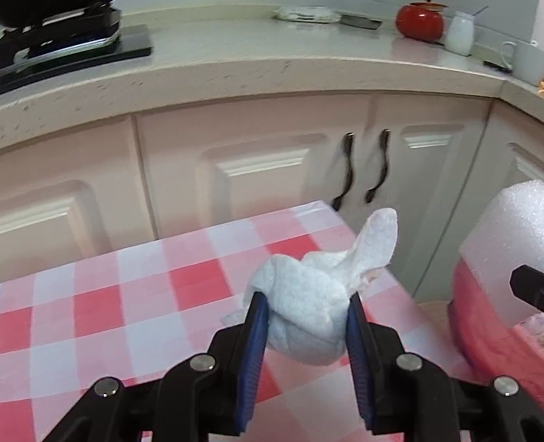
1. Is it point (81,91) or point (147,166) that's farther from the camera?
point (147,166)
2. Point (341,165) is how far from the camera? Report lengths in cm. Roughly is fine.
44
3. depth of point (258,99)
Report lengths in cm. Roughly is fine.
33
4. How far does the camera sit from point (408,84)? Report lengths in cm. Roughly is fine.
36
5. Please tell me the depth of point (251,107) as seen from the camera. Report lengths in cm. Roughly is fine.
34
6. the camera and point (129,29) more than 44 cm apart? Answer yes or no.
Yes.
